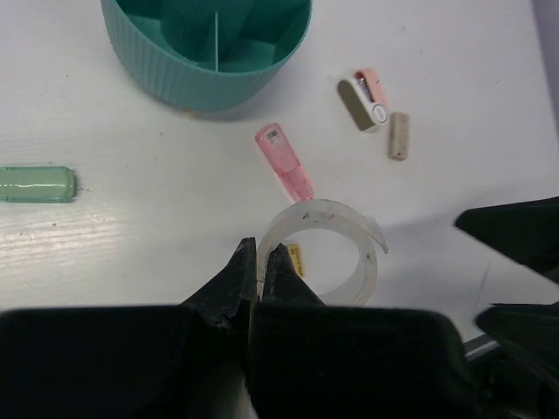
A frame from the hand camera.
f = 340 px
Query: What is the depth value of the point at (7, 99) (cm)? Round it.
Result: 25 centimeters
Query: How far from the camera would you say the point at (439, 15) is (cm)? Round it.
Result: 46 centimeters
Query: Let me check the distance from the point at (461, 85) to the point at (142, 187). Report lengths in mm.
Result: 428 millimeters
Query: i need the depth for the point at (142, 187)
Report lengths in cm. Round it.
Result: 29 centimeters
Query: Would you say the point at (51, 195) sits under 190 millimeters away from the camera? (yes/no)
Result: no
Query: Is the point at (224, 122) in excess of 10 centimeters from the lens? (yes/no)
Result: yes
